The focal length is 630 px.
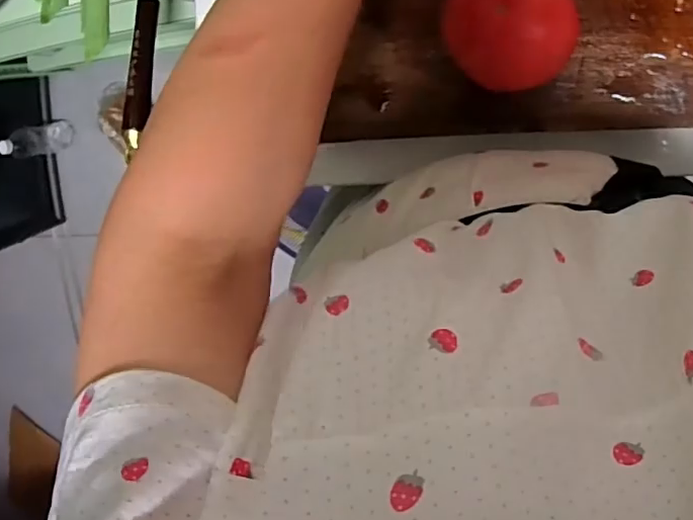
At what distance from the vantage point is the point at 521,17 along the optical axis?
1.054 ft

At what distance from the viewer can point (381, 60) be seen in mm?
408

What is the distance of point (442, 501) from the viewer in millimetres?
149

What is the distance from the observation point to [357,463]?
0.531 feet

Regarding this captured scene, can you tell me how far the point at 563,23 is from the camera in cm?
32.3

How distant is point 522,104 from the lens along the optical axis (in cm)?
38.9

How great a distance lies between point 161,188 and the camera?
0.728 ft

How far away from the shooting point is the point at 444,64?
396 mm
